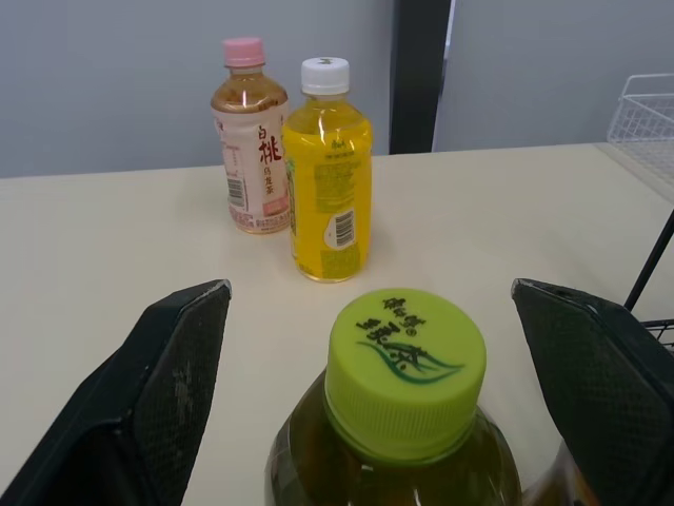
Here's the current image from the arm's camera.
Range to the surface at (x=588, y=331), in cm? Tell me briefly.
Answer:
The surface at (x=588, y=331) lies at roughly 7.3 centimetres from the camera.
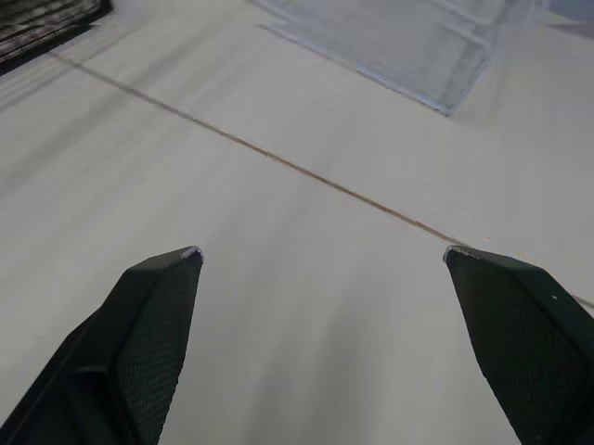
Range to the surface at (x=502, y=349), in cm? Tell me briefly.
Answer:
The surface at (x=502, y=349) lies at roughly 7.6 centimetres from the camera.
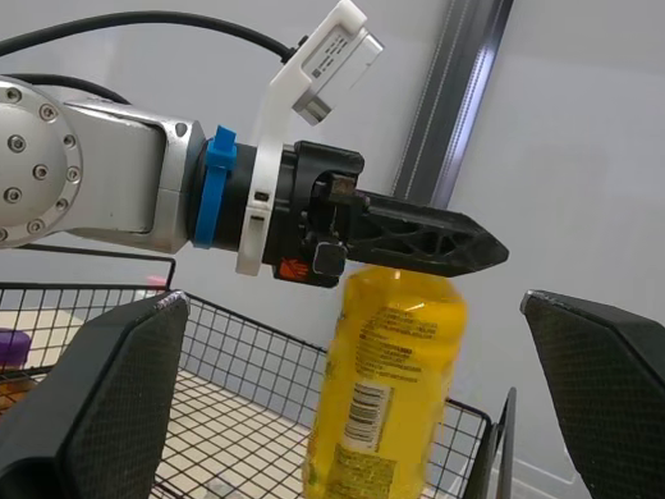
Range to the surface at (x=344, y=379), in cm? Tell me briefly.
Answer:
The surface at (x=344, y=379) lies at roughly 22.7 centimetres from the camera.
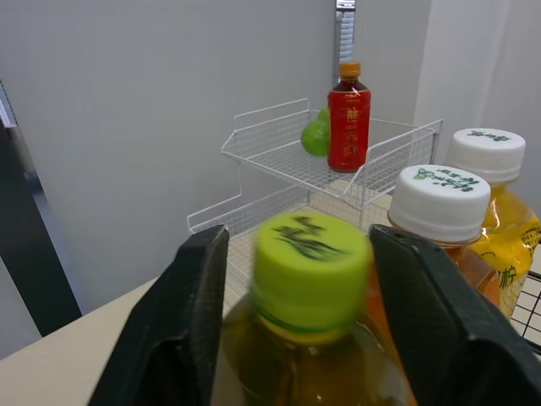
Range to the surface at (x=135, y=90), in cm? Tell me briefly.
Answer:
The surface at (x=135, y=90) lies at roughly 56.7 centimetres from the camera.
